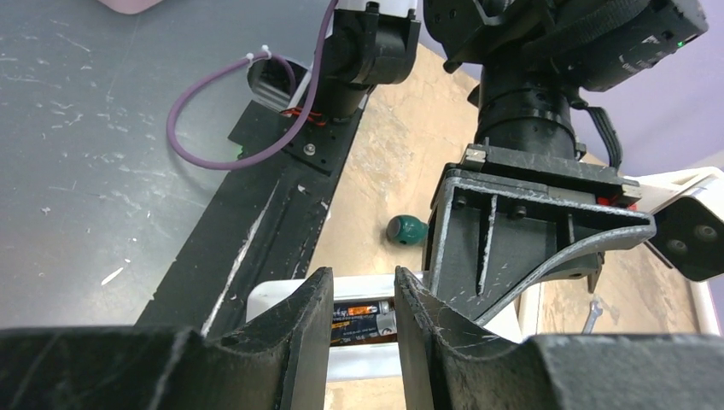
Find the real distance, not the image one, between the spot at pixel [347, 266] and the spot at pixel [151, 157]. Answer in millimeters.
Answer: 211 millimetres
What's the 3D distance the spot at pixel [157, 42] to the spot at pixel [425, 217] (millimeters)?
Answer: 361 millimetres
Tell me how far into the scene the spot at pixel [157, 42] sits, measured from the camera. Answer in millimeters.
Answer: 400 millimetres
